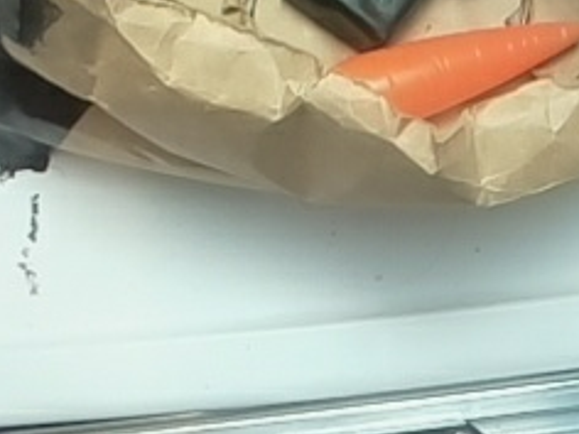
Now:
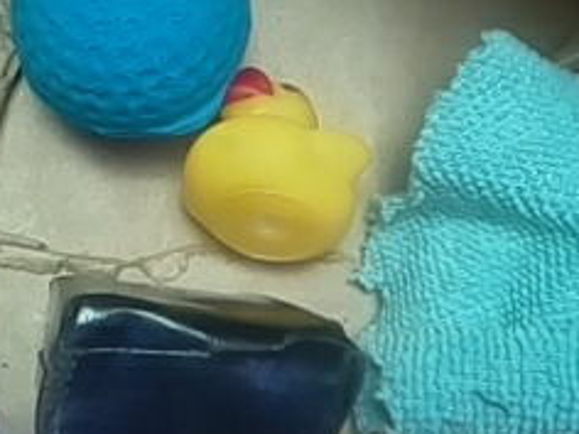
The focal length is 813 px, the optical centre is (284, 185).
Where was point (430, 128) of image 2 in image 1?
out of view
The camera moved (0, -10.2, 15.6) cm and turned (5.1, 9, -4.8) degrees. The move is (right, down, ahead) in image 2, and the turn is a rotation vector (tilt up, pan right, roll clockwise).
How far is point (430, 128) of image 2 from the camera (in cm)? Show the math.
Same point in image 1: out of view, so can't triangulate
Depth by eye ≈ 14.1 cm
